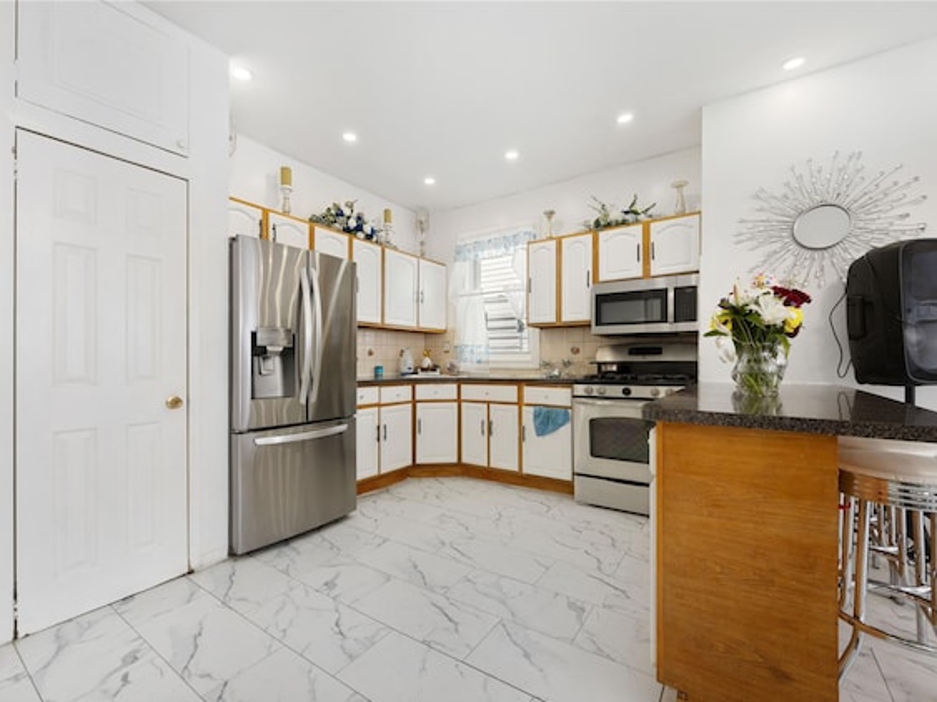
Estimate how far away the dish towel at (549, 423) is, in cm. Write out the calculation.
Opposite edges: (532, 421), (570, 421)
True span: about 30.3 cm
Apparent span = 570 - 532 = 38 px
Focal length: about 420 px
Depth = focal length * true span / apparent span = 420 * 30.3 / 38 = 334.9 cm
